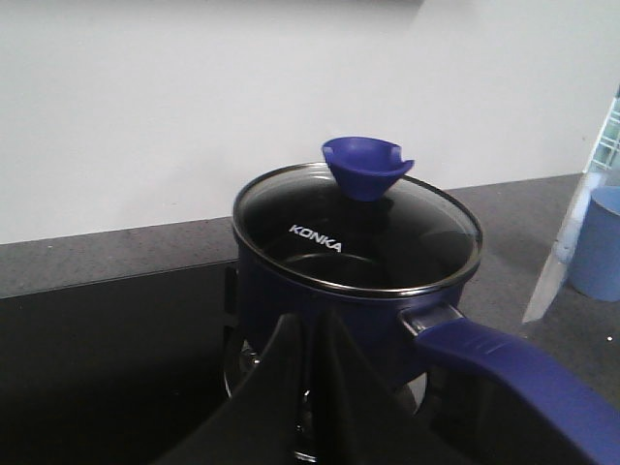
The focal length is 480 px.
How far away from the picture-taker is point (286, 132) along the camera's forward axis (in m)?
0.567

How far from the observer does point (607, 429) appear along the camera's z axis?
0.170m

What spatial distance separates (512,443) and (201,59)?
438 millimetres

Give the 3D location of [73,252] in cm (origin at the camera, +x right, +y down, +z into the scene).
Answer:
(-25.0, 4.1, 50.7)

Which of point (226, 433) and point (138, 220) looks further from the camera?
point (138, 220)

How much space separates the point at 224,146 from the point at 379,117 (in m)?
0.201

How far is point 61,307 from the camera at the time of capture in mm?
437

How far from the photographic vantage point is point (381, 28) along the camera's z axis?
55.1 centimetres

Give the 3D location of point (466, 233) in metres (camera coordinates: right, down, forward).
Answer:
(0.102, 0.013, 0.314)

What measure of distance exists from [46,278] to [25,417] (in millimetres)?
162

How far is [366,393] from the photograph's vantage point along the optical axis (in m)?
0.078

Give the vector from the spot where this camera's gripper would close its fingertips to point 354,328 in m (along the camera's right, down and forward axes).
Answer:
(0.025, 0.032, 0.152)

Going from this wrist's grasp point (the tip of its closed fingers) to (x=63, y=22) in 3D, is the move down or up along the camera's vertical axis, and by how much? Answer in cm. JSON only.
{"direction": "up", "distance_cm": 20.3}

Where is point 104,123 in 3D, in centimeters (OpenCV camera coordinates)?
(-20.8, -9.0, 48.4)

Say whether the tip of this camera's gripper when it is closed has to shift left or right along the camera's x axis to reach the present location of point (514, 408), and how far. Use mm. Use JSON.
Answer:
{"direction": "right", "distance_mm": 83}

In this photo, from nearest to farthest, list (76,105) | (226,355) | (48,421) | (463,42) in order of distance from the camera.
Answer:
(48,421) → (226,355) → (76,105) → (463,42)

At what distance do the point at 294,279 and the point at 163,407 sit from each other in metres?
0.174

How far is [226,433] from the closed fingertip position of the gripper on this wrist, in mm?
51

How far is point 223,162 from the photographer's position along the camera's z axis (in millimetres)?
556

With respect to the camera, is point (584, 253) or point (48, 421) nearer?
point (48, 421)

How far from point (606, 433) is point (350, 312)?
0.126 meters

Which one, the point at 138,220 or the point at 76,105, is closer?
the point at 76,105

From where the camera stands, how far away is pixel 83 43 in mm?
445

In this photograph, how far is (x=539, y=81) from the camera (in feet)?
2.228

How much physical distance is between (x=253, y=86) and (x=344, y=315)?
13.25 inches

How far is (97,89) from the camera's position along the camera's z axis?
467mm

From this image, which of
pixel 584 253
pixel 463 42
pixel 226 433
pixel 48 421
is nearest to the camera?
pixel 226 433
